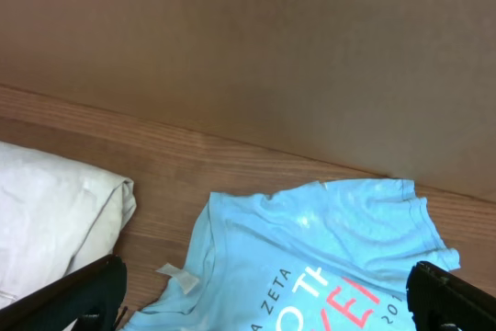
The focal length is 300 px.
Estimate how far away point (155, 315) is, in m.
0.355
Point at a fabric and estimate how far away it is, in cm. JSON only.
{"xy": [306, 253], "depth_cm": 40.7}
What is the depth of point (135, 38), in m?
0.277
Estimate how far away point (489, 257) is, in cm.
43.7
